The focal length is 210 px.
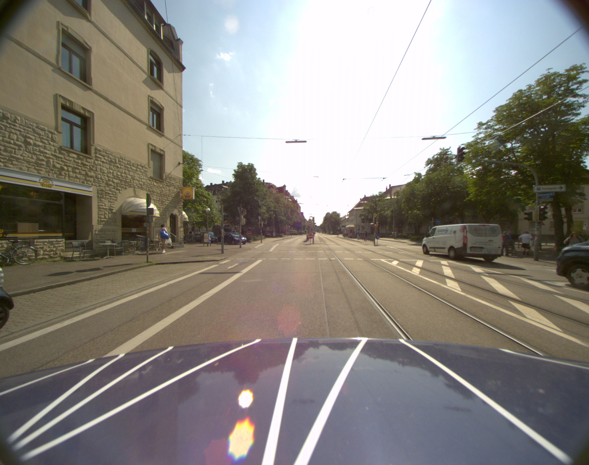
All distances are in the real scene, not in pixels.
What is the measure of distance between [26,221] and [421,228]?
251 ft

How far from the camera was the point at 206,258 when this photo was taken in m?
12.4

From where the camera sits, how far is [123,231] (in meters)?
12.8

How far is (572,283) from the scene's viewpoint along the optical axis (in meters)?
5.76

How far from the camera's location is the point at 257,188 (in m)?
35.9

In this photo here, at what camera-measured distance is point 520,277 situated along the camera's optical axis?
7762mm

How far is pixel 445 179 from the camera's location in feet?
102

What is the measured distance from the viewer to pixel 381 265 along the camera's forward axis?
9.92 meters

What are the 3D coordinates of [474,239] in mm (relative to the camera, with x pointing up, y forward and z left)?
(-250, 10125, -8738)

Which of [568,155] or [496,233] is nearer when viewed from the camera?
[496,233]

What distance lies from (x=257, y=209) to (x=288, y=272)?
27.6m

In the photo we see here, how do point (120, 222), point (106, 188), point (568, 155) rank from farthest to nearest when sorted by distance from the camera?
point (568, 155) > point (120, 222) > point (106, 188)

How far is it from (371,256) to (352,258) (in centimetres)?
181

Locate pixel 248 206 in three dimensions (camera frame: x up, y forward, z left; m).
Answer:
(4.77, 34.50, 7.87)

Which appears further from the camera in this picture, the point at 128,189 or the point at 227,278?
the point at 128,189

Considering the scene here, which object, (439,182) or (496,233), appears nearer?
(496,233)

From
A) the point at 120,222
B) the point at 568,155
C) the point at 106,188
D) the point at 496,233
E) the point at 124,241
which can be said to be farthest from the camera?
the point at 568,155

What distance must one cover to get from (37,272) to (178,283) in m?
5.22

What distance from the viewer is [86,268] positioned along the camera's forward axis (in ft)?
27.4

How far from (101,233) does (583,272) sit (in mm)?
18935

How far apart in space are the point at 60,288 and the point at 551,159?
28.7 meters

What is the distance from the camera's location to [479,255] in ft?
33.2

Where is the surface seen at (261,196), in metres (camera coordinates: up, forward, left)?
(6.81, 36.71, 5.98)
